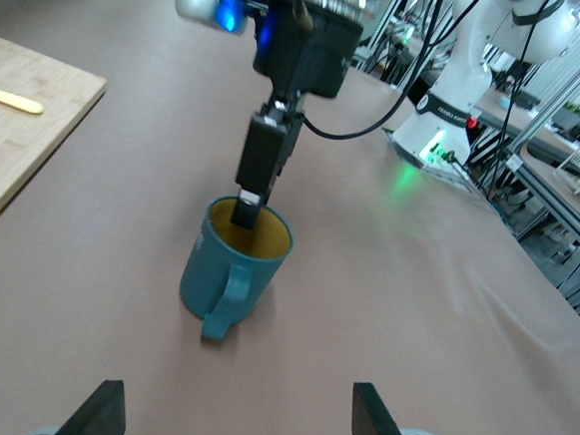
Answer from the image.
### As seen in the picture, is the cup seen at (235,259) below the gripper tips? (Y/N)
N

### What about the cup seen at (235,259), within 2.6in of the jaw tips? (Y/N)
N

